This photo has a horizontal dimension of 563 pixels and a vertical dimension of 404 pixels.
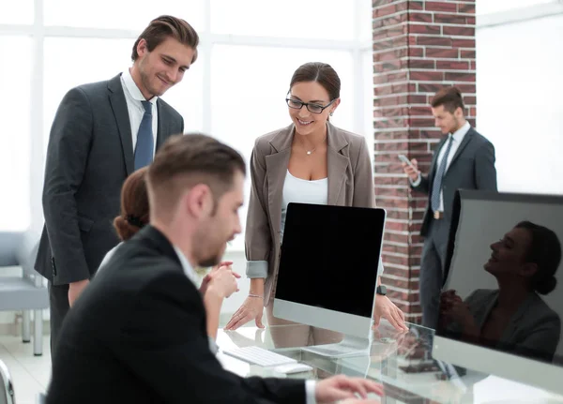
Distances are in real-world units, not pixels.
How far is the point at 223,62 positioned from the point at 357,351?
16.3 ft

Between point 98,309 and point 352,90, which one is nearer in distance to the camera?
point 98,309

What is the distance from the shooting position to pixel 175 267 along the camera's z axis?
141 centimetres

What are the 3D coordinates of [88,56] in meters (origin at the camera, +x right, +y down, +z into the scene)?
(-1.60, -1.21, 6.79)

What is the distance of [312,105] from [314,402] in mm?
1452

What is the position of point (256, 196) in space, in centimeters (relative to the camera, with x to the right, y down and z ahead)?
(-9, -2, 301)

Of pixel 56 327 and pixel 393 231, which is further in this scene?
pixel 393 231

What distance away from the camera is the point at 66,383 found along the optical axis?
138 cm

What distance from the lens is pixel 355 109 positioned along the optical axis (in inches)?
307

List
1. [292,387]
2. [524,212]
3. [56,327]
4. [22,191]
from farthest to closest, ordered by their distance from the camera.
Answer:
[22,191] → [56,327] → [524,212] → [292,387]

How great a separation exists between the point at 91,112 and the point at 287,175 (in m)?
0.73

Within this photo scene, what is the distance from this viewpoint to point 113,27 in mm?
6855

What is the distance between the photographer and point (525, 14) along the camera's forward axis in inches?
229

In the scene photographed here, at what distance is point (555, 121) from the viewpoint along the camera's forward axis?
18.4 ft

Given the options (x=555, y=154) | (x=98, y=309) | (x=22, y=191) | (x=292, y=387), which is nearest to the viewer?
(x=98, y=309)

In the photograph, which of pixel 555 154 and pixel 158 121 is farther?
pixel 555 154

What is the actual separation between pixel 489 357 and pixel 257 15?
226 inches

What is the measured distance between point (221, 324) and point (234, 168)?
556cm

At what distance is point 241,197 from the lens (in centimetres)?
158

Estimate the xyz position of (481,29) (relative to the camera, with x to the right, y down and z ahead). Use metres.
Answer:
(1.53, -1.32, 6.25)

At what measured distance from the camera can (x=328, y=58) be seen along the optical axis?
7684 mm

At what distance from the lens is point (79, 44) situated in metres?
6.76

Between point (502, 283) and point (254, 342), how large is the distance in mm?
1069
